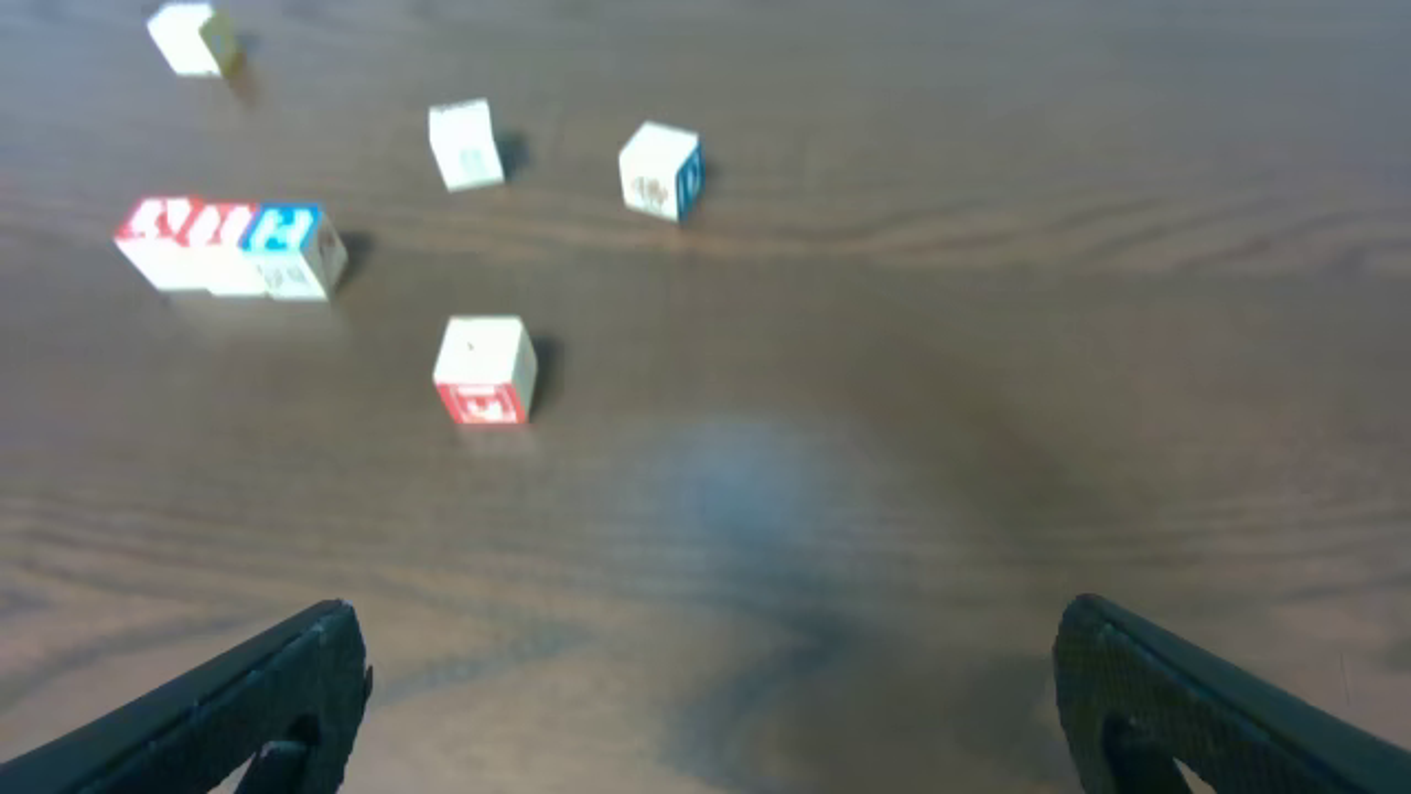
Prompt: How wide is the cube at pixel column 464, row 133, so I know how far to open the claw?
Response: Approx. 1.2 inches.

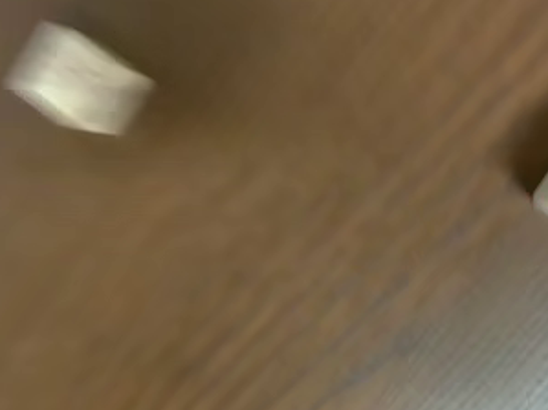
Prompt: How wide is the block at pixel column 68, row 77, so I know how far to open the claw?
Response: Approx. 1.3 inches.

